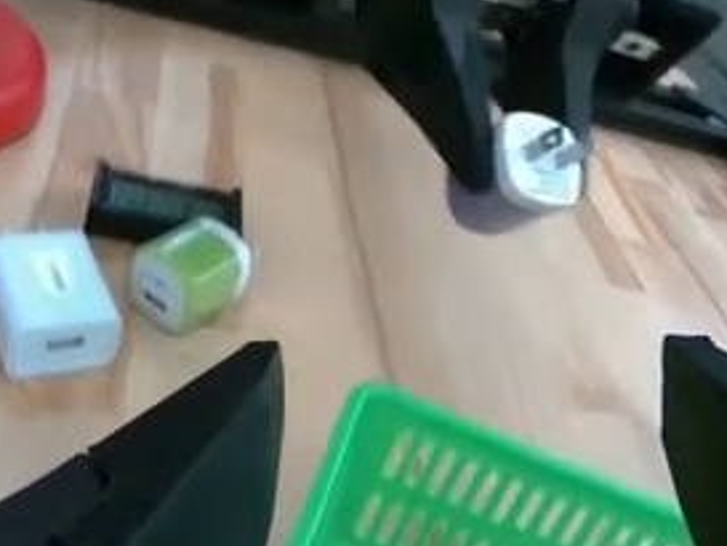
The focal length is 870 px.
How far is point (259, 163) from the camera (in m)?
0.440
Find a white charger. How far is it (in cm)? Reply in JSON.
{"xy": [54, 323], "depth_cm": 27.6}
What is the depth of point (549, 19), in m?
0.308
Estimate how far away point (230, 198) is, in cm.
38.0
